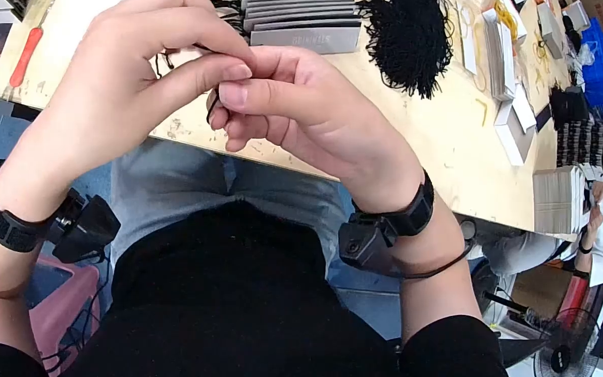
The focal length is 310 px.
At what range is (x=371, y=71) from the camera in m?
0.339

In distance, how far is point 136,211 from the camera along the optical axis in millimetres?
380

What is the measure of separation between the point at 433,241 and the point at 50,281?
3.515 ft

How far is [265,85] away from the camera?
157mm

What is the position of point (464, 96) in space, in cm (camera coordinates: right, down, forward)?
(25.7, -12.6, 41.3)

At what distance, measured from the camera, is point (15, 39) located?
7.19 inches

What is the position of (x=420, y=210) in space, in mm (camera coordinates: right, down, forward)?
(100, 20, 244)

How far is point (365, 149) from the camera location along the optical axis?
0.188 metres

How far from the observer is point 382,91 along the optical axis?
0.347 m

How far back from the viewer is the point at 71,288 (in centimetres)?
66.1

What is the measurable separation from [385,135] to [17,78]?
32.9 cm

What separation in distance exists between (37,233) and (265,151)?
8.30 inches

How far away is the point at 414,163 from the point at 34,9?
38.9 cm

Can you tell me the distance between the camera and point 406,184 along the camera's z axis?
22.4cm

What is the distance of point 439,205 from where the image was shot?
0.285 metres

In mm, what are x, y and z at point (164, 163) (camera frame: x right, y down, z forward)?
(-185, -32, 392)
